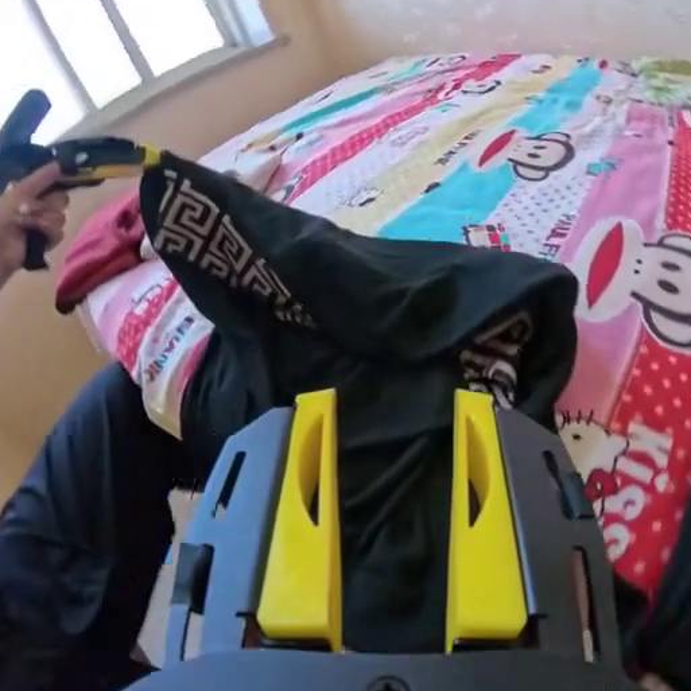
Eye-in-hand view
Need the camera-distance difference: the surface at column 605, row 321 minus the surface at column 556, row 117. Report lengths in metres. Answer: -0.348 meters
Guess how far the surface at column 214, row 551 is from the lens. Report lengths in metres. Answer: 0.067 meters
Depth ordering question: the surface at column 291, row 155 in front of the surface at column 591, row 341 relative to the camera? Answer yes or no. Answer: no
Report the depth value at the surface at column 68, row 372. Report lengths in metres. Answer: 1.367 meters
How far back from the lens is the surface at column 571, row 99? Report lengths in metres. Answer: 0.709 meters
